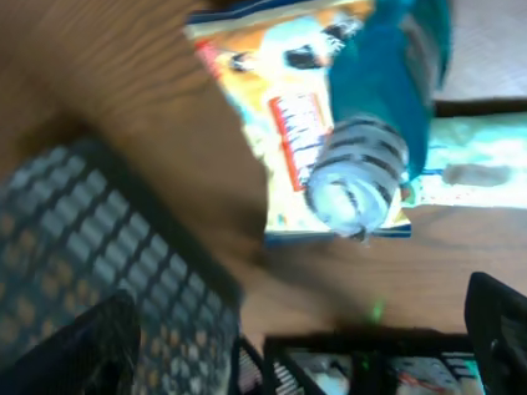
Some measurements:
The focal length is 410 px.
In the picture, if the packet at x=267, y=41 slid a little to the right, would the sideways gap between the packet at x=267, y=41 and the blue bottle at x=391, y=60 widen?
No
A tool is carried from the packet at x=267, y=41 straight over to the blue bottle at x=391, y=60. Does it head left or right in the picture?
Right
